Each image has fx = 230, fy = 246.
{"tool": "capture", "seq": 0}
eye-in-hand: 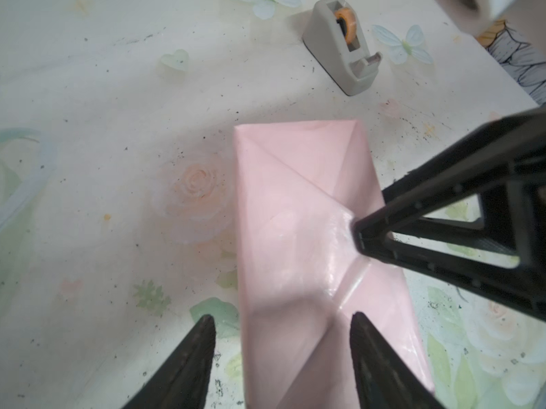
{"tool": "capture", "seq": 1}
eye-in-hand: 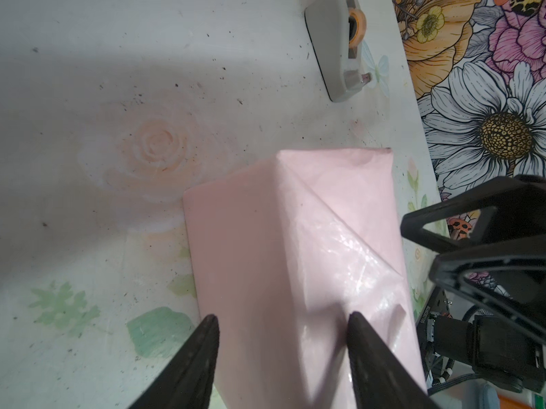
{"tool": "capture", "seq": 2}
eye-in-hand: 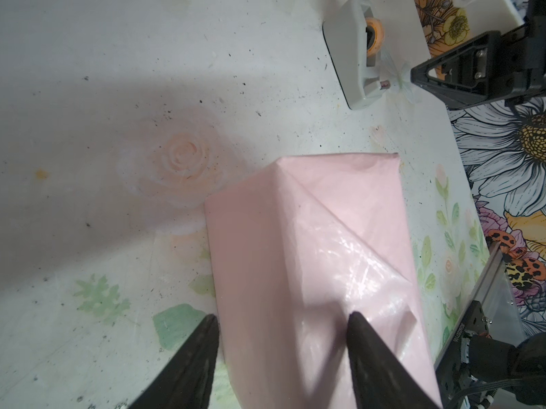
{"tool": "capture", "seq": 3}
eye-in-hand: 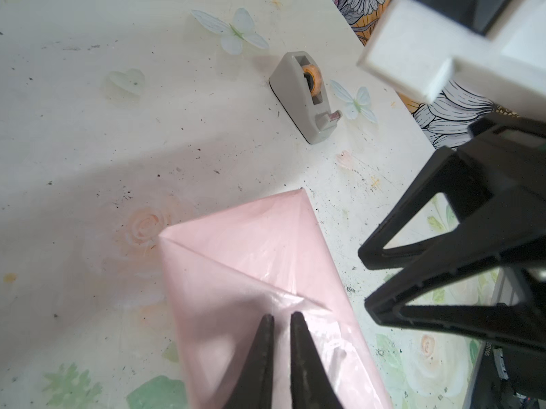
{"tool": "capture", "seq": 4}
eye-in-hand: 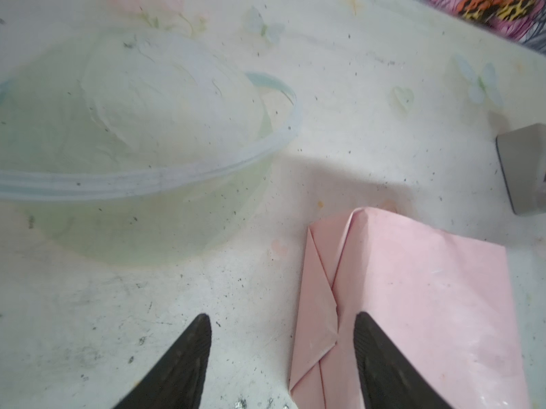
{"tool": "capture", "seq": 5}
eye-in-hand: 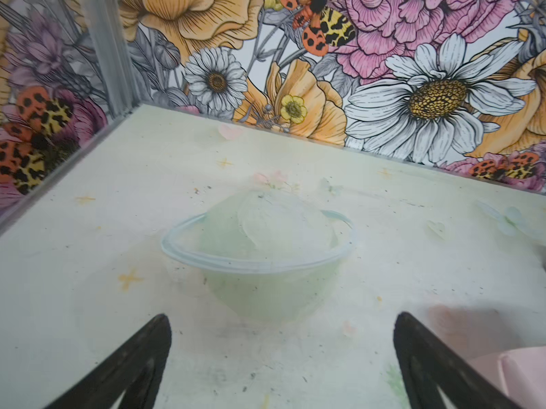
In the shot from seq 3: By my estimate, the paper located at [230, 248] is 4.1 inches from the camera.
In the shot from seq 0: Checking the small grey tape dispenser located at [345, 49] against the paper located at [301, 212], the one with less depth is the paper.
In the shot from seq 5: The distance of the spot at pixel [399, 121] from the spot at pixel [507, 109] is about 8.1 inches.
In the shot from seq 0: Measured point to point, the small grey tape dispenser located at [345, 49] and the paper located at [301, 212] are 11.0 inches apart.
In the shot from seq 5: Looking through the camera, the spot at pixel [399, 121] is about 19.1 inches away.
